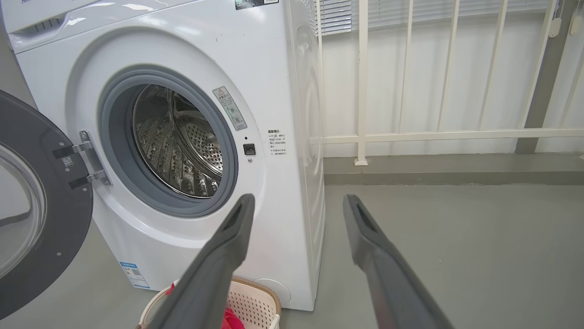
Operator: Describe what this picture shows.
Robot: A gripper's two dark fingers point toward a front-loading appliance with a basket on the floor before it and a railing to the right.
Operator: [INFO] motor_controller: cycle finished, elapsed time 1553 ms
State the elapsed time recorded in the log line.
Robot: The recorded elapsed time is 1553 ms.
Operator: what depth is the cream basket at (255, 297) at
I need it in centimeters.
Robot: about 51.7 cm
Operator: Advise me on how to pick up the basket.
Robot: Grip it by its rim and lift it straight up, keeping it level so nothing falls out.
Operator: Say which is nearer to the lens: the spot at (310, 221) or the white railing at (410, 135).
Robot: the spot at (310, 221)
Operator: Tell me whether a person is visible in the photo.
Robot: No, nobody is visible.
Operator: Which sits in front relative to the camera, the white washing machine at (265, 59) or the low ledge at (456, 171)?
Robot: the white washing machine
